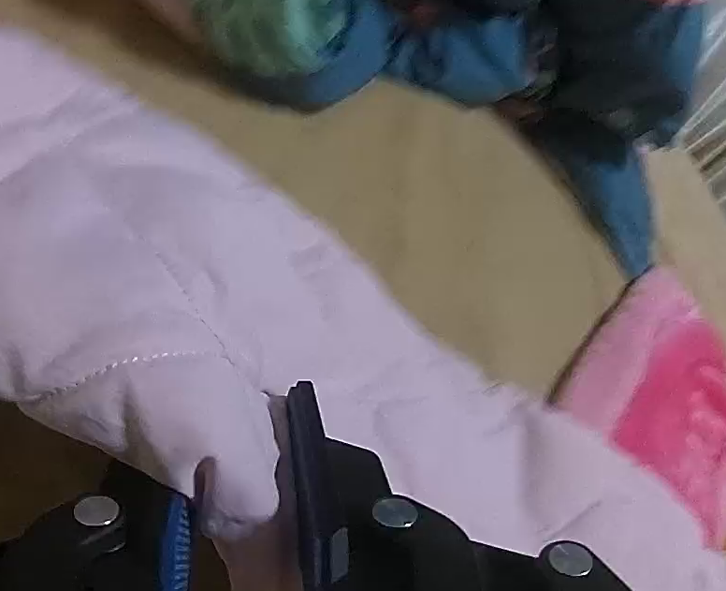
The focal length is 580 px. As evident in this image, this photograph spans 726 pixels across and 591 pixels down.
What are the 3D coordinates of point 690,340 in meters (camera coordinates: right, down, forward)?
(0.282, 0.041, 0.433)

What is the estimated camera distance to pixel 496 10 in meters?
0.399

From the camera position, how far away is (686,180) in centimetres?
104.8

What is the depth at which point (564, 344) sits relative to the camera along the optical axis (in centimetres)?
35.7

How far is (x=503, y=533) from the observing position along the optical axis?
20.0cm

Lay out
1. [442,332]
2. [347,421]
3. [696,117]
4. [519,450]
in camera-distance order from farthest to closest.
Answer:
[696,117] > [442,332] > [519,450] > [347,421]

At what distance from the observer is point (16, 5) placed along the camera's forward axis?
21.1cm

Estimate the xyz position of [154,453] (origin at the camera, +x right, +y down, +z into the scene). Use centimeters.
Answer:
(-3.4, 2.7, 9.0)

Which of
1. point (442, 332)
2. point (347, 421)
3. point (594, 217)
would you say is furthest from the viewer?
point (594, 217)

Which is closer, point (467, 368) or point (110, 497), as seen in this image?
point (110, 497)

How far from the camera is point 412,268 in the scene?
292mm

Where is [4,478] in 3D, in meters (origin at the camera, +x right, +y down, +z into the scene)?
(-0.093, 0.051, 0.126)

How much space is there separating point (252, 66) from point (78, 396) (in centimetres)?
20.7

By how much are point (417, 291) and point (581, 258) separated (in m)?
0.219

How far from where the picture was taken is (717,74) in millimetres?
1992

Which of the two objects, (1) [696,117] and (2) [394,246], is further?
(1) [696,117]

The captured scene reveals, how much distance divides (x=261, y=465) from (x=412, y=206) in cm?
24.0

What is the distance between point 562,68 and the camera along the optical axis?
18.45 inches

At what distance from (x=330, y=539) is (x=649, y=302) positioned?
0.420 metres

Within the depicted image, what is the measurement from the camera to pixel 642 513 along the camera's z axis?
0.238m

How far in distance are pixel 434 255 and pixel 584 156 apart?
26.8 centimetres
